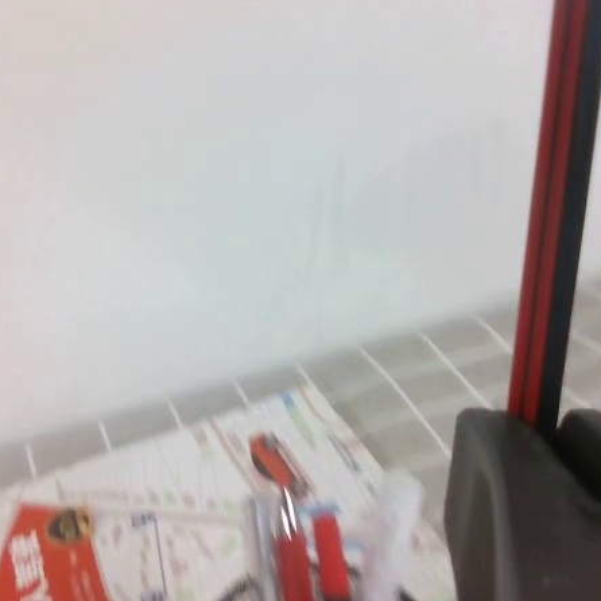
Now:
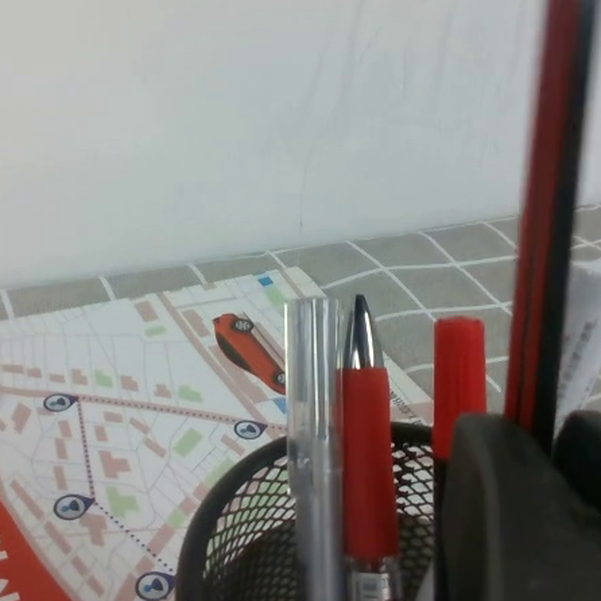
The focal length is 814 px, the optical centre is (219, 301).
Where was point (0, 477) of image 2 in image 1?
[106, 581]
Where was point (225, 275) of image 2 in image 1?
[258, 397]
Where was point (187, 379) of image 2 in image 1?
[230, 493]
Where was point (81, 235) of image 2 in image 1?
[151, 380]
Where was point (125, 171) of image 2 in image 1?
[176, 334]
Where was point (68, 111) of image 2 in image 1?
[129, 306]
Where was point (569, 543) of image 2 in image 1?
on the gripper
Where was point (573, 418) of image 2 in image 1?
on the gripper
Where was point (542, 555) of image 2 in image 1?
on the gripper
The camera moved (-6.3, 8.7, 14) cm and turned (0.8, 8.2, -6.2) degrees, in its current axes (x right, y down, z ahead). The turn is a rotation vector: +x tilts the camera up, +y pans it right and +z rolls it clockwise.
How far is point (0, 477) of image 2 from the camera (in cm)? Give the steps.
Match in image 1: (106, 581)
Lens distortion: small
Without the rotation = (106, 581) rotated by (-0.8, -8.2, 6.2) degrees = (-49, 583)
Parallax in y = 583 - 477 = 106 px
Pixels from centre = 583 - 301 = 282 px
Depth = (focal length * move down - pixels from centre * move ahead) / parallax = (814 * 8.7 - 282 * 14) / 106 = (7081.8 - 3948) / 106 = 3133.8 / 106 = 29.6 cm
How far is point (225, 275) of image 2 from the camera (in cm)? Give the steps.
Match in image 1: (258, 397)
Lens distortion: small
Without the rotation = (258, 397) rotated by (-0.8, -8.2, 6.2) degrees = (130, 406)
Parallax in y = 406 - 275 = 131 px
Pixels from centre = 406 - 301 = 105 px
Depth = (focal length * move down - pixels from centre * move ahead) / parallax = (814 * 8.7 - 105 * 14) / 131 = (7081.8 - 1470) / 131 = 5611.8 / 131 = 42.8 cm
